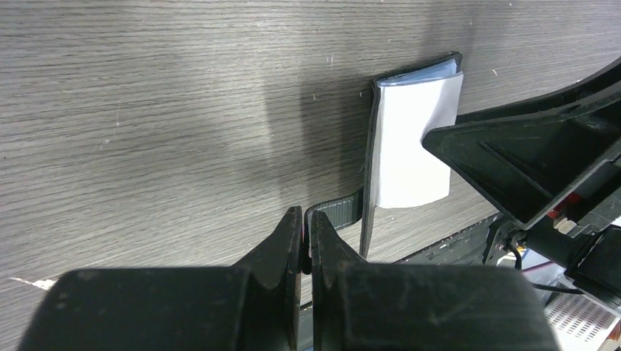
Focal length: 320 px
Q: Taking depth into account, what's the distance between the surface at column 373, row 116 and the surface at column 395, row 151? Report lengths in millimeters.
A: 32 millimeters
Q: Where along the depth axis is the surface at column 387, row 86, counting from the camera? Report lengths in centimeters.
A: 19.3 centimeters
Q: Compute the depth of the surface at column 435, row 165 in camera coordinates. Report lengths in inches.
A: 9.4 inches
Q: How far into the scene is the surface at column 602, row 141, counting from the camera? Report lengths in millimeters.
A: 154 millimeters
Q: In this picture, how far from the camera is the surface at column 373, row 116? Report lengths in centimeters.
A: 20.3 centimeters
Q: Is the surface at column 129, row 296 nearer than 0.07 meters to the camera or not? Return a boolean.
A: true
